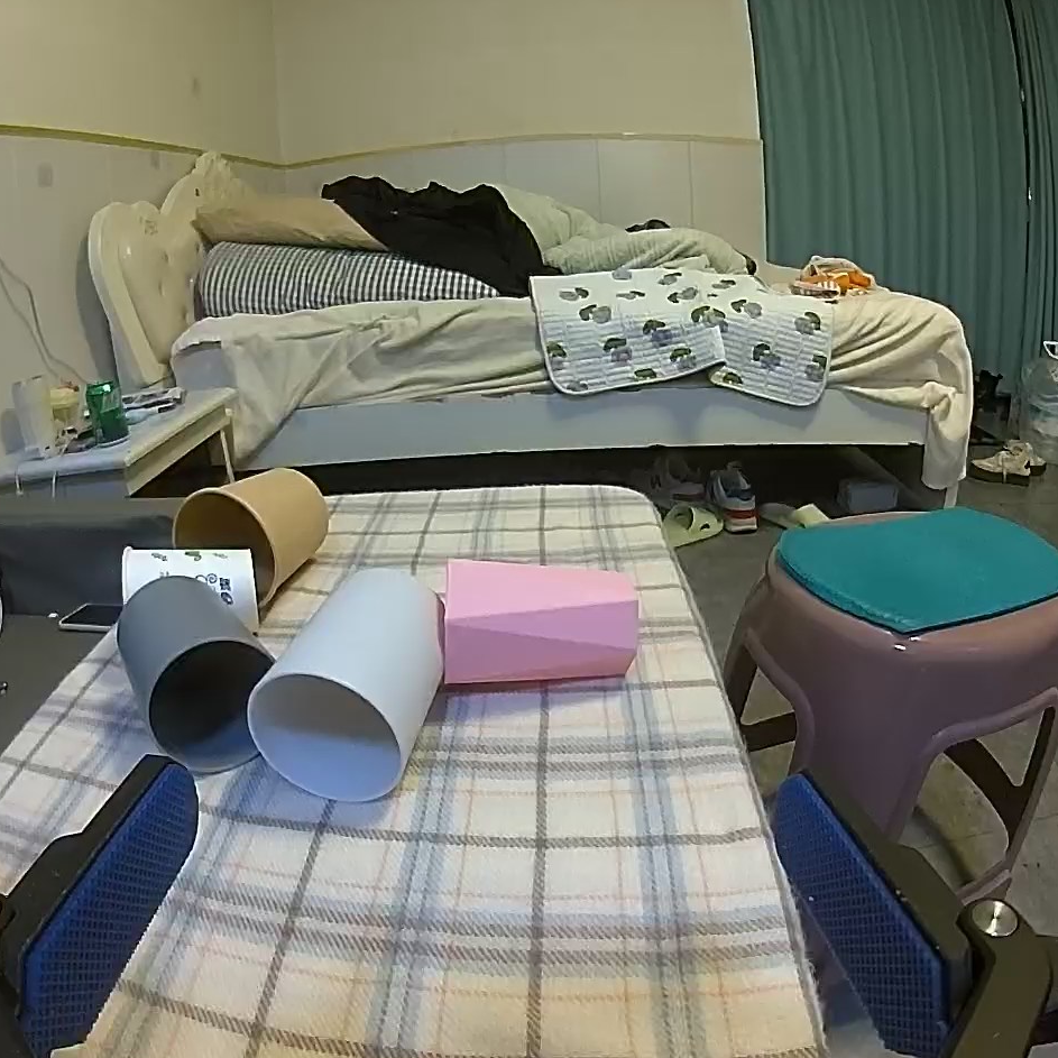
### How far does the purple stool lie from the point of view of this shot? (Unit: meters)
0.453

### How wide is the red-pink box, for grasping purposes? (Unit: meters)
0.057

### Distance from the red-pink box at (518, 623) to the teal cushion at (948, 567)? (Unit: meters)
0.432

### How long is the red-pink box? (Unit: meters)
0.096

